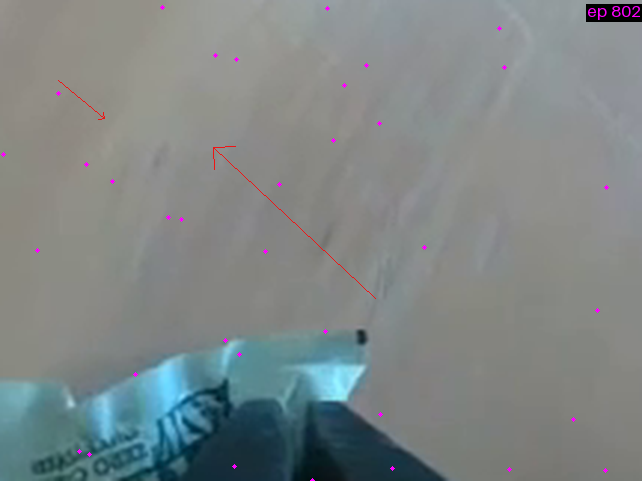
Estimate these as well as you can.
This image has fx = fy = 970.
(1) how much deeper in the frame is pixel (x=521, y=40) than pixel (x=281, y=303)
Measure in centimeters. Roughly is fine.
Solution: 2
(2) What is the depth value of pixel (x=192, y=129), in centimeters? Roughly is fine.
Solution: 13
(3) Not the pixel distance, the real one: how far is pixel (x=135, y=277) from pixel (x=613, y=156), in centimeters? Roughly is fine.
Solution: 7
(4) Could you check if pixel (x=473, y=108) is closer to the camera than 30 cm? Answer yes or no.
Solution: yes
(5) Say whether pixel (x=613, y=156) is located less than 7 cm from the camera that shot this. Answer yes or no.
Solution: no
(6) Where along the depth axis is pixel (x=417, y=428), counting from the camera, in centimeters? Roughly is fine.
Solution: 12
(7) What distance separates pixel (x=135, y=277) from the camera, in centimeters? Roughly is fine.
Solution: 12
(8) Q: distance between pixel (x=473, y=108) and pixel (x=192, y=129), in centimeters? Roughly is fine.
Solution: 4
